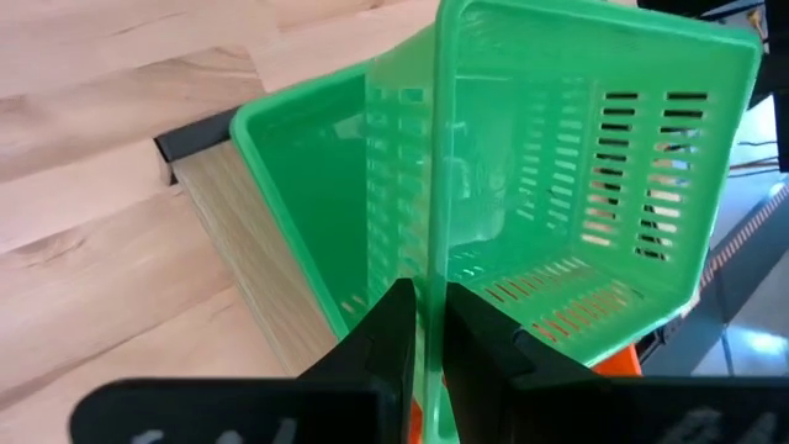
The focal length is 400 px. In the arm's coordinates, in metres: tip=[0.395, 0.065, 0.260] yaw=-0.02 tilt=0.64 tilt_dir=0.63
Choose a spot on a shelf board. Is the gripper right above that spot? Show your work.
Shelf board: pixel (234, 241)
Going straight down, the gripper lands at: (290, 258)
Offset right in the picture ≈ -0.029 m
Offset up in the picture ≈ 0.010 m
Picture right, in the arm's axes = (cos(yaw), sin(yaw)) = (cos(-0.02), sin(-0.02)) = (1.000, -0.020)
Picture up, in the arm's axes = (-sin(yaw), cos(yaw)) = (0.020, 1.000)
Move = offset right · picture right + offset up · picture up = -0.029 · (1.000, -0.020) + 0.010 · (0.020, 1.000) = (-0.029, 0.011) m
Target = tip + move = (0.395, 0.065) + (-0.029, 0.011) = (0.366, 0.076) m
Length of the move = √((-0.029)² + 0.011²) = 0.031 m
Lined up (within 0.02 m)? 0.031 ≥ 0.02, so no
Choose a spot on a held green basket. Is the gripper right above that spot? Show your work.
Held green basket: pixel (592, 185)
Going straight down, the gripper lands at: (290, 258)
Offset right in the picture ≈ 0.137 m
Offset up in the picture ≈ 0.041 m
Picture right, in the arm's axes = (cos(yaw), sin(yaw)) = (cos(-0.02), sin(-0.02)) = (1.000, -0.020)
Picture up, in the arm's axes = (-sin(yaw), cos(yaw)) = (0.020, 1.000)
Move = offset right · picture right + offset up · picture up = 0.137 · (1.000, -0.020) + 0.041 · (0.020, 1.000) = (0.138, 0.038) m
Target = tip + move = (0.395, 0.065) + (0.138, 0.038) = (0.533, 0.103) m
Length of the move = √(0.138² + 0.038²) = 0.143 m
Lined up (within 0.02 m)? 0.143 ≥ 0.02, so no
